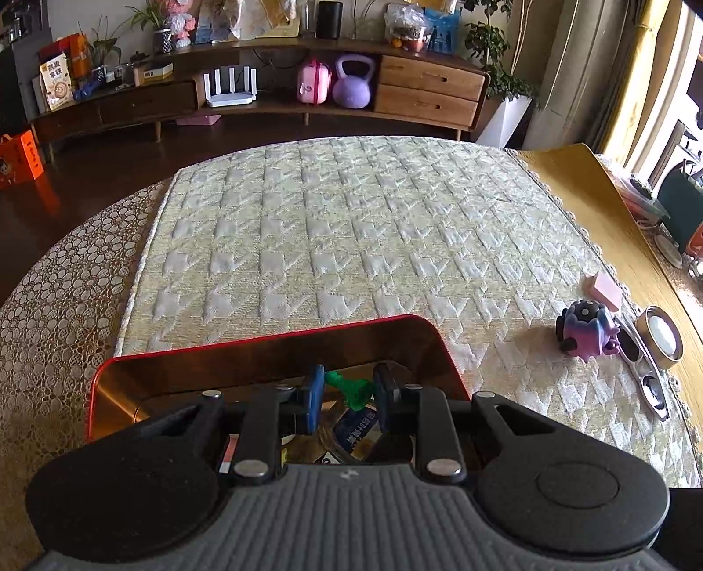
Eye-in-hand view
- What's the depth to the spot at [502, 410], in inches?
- I'd say 3.2 in.
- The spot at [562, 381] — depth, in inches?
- 8.7 in or so.
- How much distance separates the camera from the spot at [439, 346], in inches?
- Around 6.4 in.
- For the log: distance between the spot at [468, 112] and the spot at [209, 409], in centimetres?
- Estimated: 168.2 cm.
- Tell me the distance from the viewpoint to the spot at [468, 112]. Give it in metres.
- Its depth is about 1.351 m.
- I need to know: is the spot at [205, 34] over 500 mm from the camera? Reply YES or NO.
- YES
